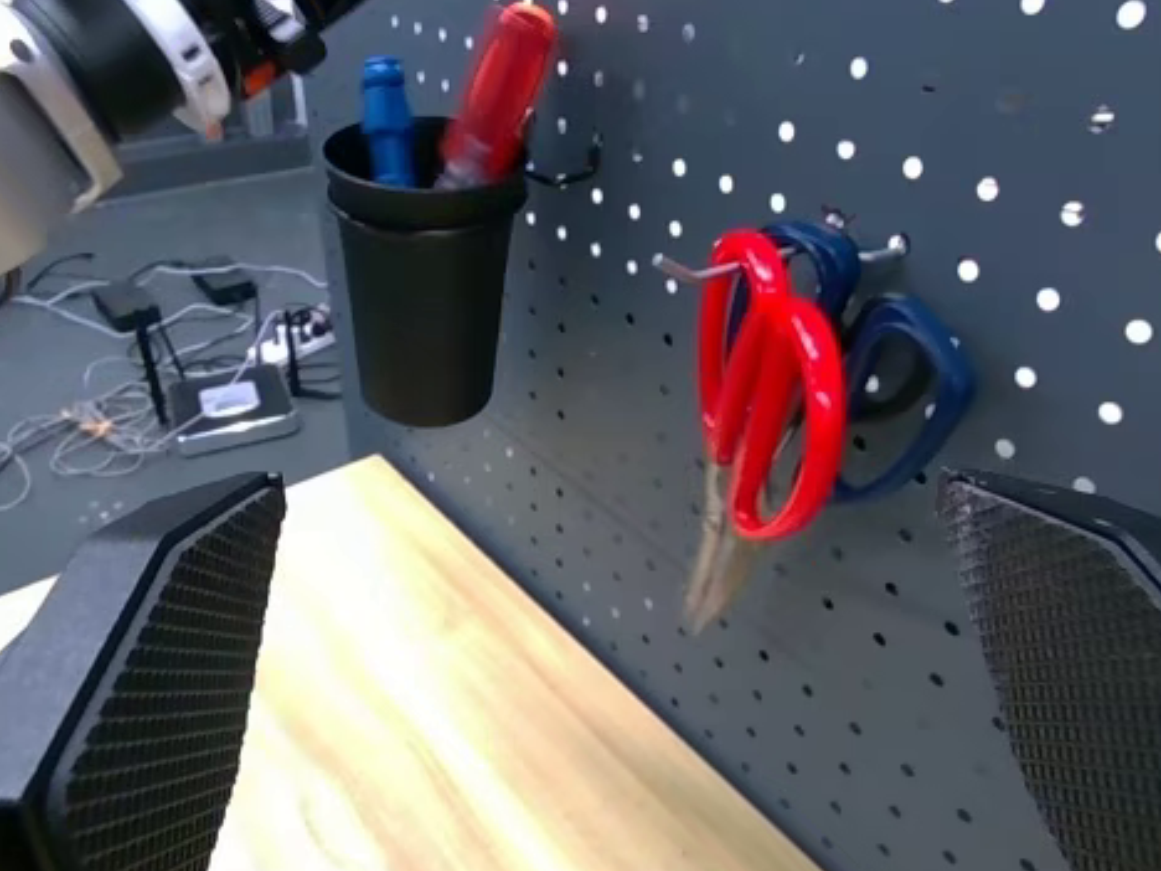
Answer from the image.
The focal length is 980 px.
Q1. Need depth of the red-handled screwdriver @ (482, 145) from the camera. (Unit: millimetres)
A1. Approximately 356 millimetres.

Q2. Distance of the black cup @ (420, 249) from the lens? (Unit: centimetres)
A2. Approximately 36 centimetres.

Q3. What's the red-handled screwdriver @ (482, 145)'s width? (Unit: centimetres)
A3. Approximately 2 centimetres.

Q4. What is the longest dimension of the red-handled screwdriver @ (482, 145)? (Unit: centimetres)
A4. Approximately 7 centimetres.

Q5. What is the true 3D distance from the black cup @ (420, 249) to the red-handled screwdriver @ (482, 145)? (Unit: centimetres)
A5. Approximately 4 centimetres.

